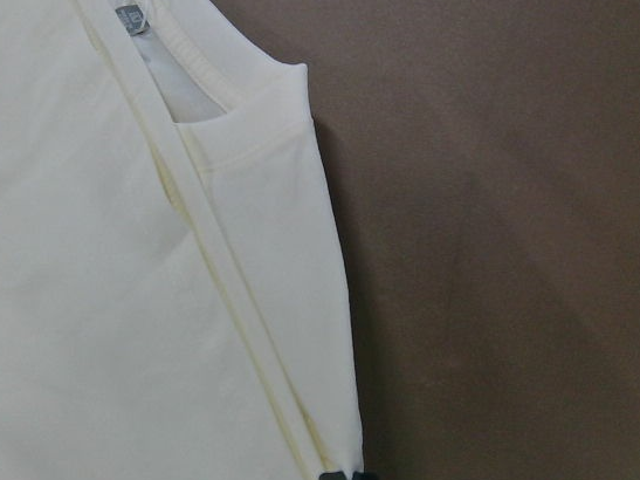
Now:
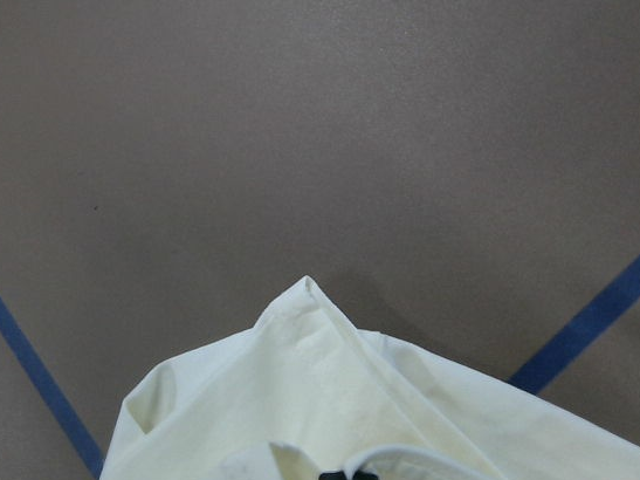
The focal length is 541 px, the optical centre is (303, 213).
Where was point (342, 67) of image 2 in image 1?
out of view
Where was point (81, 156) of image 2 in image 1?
out of view
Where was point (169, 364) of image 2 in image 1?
out of view
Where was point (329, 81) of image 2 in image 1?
out of view
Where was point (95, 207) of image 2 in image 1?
out of view
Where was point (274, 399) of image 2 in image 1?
out of view
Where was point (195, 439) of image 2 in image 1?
out of view
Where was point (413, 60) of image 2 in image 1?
out of view
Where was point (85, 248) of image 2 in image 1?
out of view
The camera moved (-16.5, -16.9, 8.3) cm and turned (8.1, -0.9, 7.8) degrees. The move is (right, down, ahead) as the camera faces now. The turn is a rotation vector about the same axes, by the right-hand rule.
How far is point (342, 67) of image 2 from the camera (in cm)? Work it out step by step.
Same point in image 1: out of view, so can't triangulate
Depth by eye: about 23.7 cm
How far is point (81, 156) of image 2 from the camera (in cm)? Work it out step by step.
Same point in image 1: out of view, so can't triangulate
Depth by eye: about 27.4 cm
